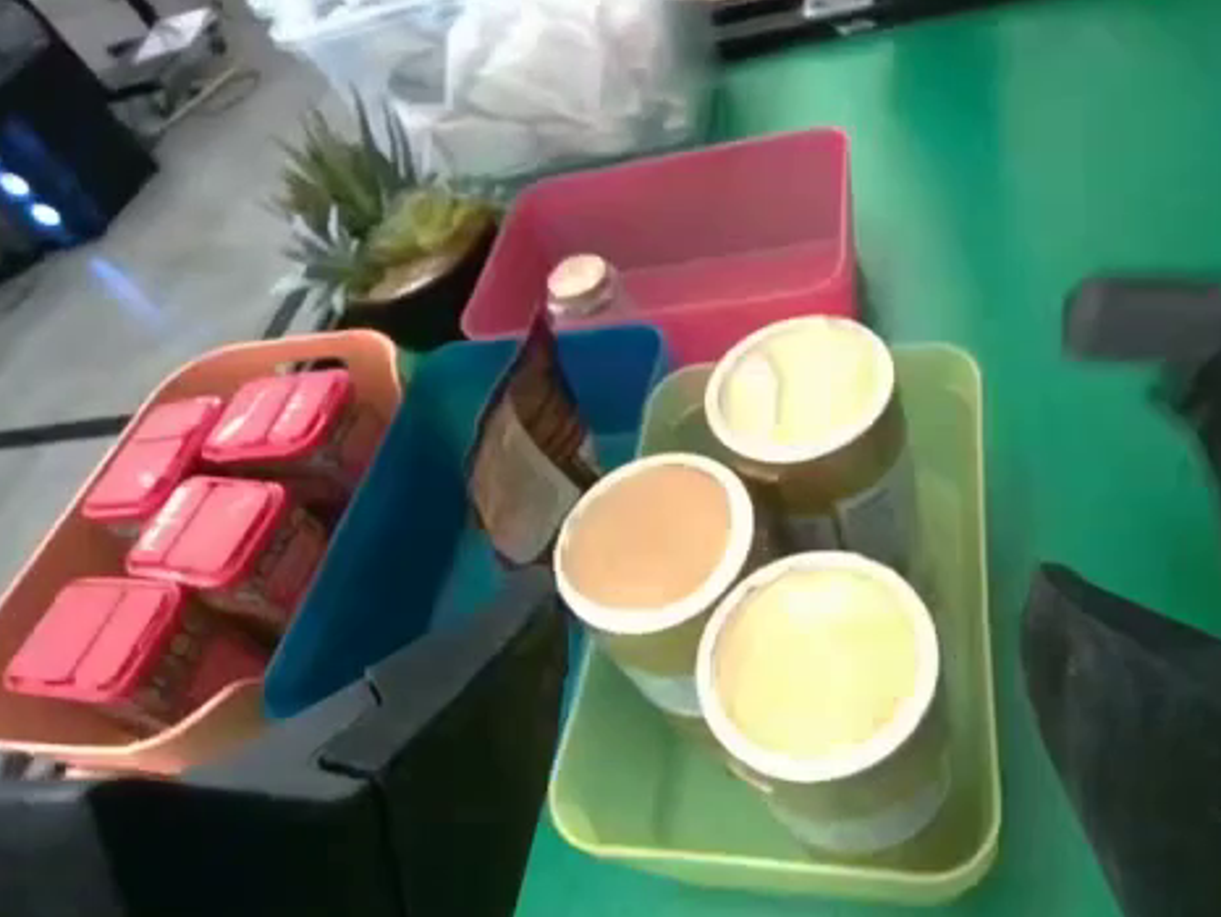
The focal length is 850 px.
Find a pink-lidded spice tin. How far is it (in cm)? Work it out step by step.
Location: (229, 543)
Endpoints: (204, 599), (259, 480)
Size in pixels = √((259 - 204)² + (599 - 480)²) = 131 px
Actual size ≈ 5.6 cm
Distance from the camera = focal length · actual size / size in pixels = 850 · 5.6 / 131 = 36.3 cm
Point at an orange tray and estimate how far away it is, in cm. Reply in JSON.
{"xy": [37, 727], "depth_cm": 35.8}
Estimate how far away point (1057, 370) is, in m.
0.410
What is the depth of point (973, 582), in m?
0.338
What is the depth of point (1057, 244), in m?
0.462
